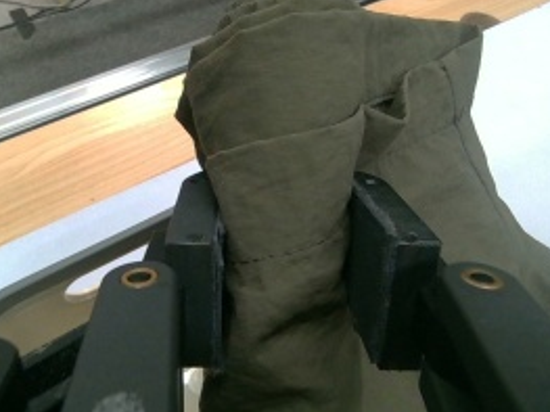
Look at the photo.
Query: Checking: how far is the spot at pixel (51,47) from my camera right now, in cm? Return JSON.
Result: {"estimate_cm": 134}
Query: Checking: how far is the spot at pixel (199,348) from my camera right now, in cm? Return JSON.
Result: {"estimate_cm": 8}
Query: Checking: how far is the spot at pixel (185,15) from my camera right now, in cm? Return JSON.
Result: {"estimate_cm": 147}
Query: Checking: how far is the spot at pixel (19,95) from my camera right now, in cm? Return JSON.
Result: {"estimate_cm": 123}
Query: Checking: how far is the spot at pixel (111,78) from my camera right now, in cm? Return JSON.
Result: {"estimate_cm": 129}
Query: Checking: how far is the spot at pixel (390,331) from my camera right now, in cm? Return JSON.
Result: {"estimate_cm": 8}
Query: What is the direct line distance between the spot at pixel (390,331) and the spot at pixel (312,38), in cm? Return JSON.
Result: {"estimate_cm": 5}
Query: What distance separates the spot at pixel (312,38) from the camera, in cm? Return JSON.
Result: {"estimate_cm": 8}
